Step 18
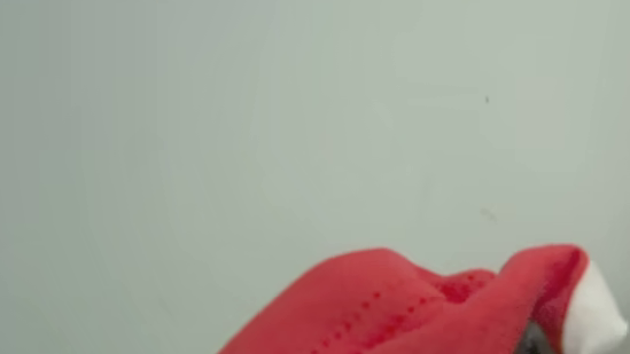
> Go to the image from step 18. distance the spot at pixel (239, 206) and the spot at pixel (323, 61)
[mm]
189
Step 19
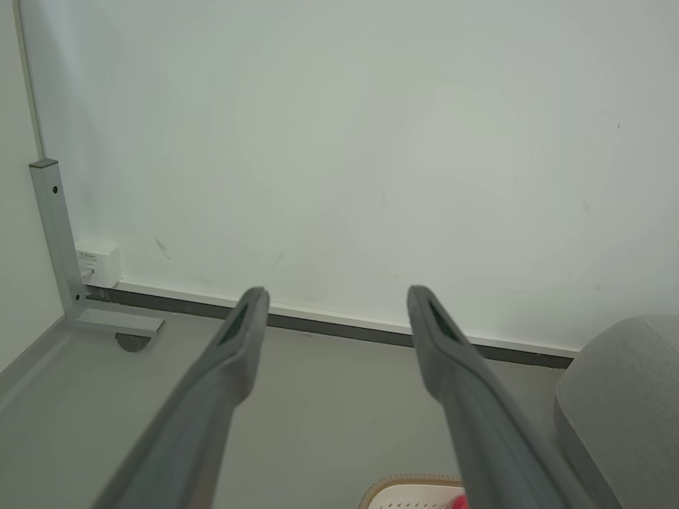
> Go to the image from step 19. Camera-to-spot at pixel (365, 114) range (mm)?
648
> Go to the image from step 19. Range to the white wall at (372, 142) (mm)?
670
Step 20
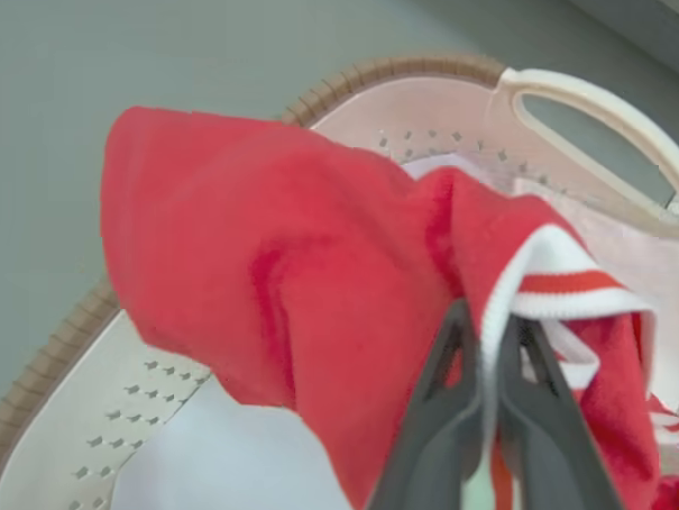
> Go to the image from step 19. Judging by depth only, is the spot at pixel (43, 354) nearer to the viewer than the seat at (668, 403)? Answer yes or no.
No
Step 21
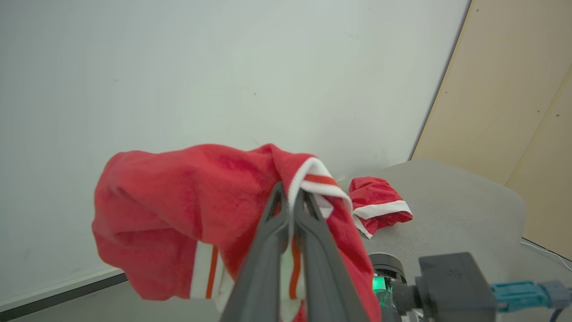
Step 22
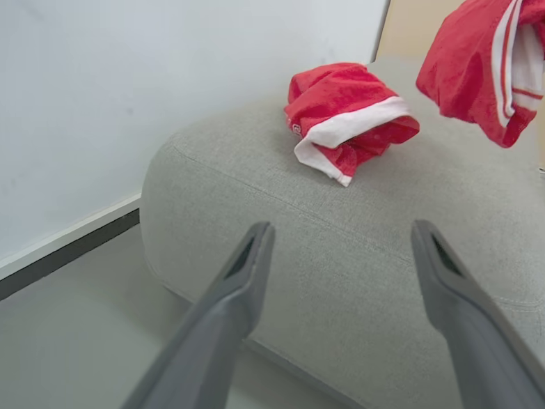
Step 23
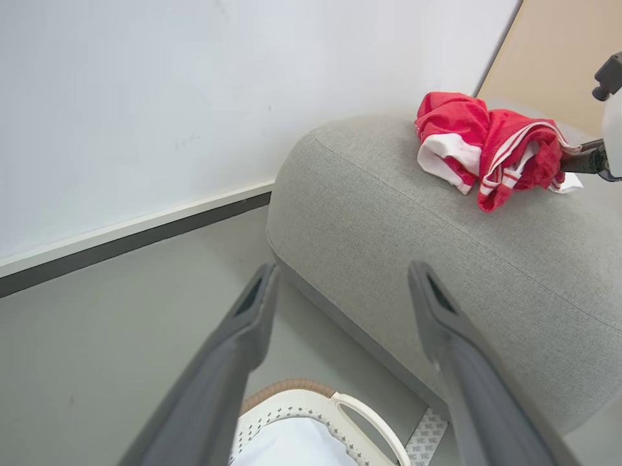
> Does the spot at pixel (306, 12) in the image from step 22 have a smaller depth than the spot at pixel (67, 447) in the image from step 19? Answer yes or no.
No
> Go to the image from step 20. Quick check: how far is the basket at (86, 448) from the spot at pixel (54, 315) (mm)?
169
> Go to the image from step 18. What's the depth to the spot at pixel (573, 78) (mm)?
775
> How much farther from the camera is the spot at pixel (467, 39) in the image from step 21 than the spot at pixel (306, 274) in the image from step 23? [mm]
711
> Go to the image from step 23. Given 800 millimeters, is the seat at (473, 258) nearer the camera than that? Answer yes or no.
Yes
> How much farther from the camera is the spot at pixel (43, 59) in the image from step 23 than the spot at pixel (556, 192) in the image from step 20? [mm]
149
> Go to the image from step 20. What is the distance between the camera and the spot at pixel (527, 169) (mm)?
270
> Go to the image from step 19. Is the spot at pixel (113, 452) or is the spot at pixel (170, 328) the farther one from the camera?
spot at pixel (170, 328)
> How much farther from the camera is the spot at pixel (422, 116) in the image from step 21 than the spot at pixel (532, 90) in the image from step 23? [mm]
257
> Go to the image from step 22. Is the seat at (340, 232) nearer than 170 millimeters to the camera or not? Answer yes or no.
No
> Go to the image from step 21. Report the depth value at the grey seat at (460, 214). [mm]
653
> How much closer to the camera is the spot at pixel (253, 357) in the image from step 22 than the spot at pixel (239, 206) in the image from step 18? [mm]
113
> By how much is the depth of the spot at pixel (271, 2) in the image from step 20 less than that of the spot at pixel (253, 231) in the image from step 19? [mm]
291
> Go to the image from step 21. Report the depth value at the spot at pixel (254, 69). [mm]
666
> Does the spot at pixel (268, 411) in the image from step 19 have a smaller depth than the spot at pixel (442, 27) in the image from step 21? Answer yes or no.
Yes
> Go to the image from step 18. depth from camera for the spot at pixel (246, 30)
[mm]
654
